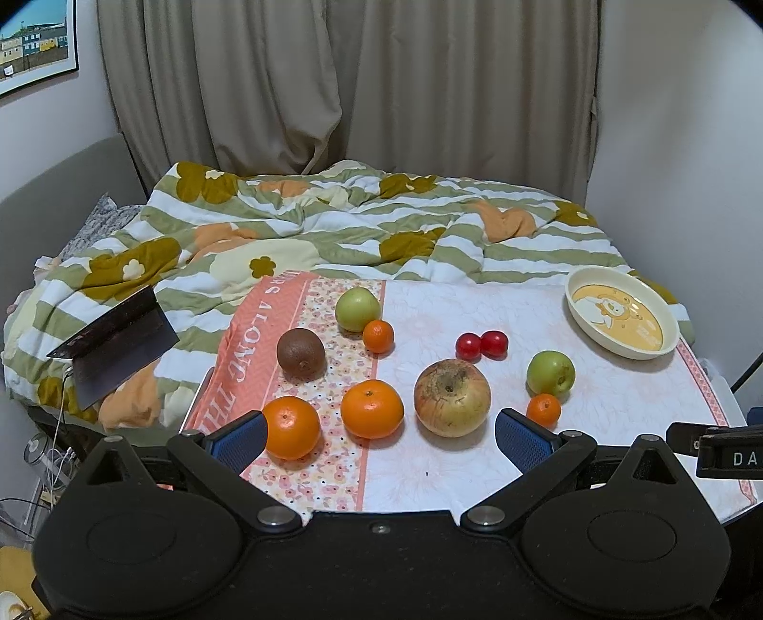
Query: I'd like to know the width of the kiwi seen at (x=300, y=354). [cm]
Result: Around 5.1 cm
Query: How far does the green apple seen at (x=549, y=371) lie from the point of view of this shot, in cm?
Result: Around 33.1 cm
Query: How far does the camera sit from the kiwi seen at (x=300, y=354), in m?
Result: Around 0.362 m
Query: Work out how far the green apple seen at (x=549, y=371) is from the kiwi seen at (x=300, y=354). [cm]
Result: Around 25.6 cm
